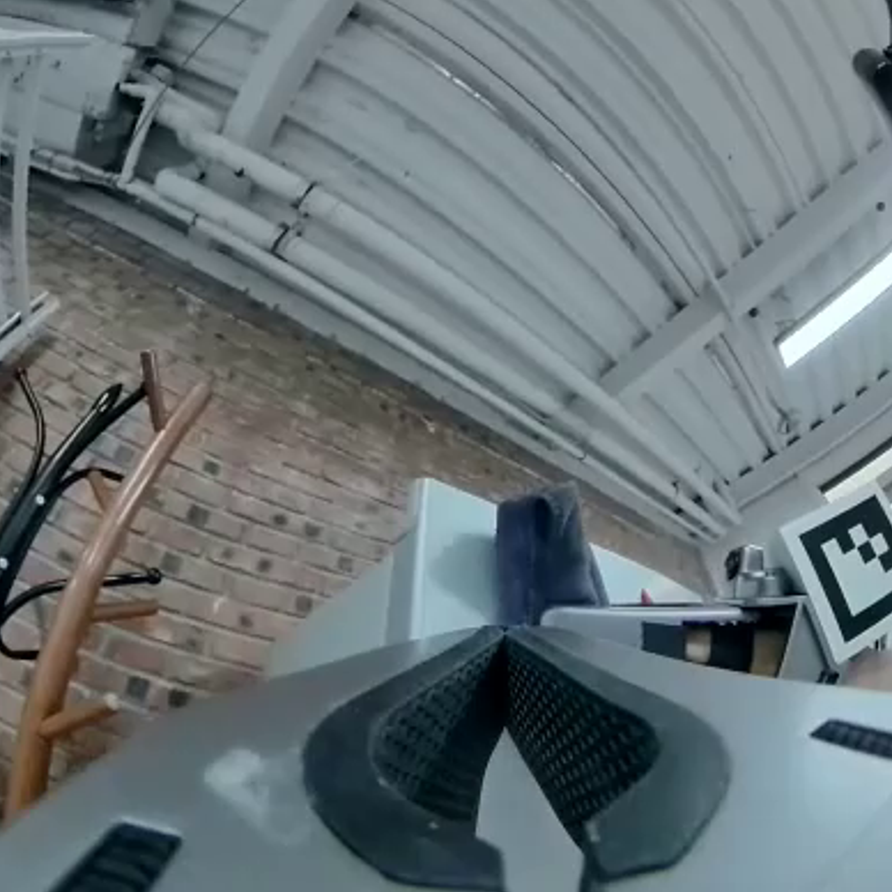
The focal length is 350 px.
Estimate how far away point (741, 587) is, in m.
0.157
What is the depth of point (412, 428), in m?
1.195
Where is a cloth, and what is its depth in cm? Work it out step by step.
Location: (546, 555)
Edge pixels: (495, 568), (588, 543)
Span in pixels = sqrt((588 - 495)^2 + (568 - 543)^2) = 96 px
True span ≈ 5.7 cm
Depth = focal length * true span / span in pixels = 350 * 5.7 / 96 = 20.8 cm
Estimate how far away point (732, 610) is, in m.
0.134
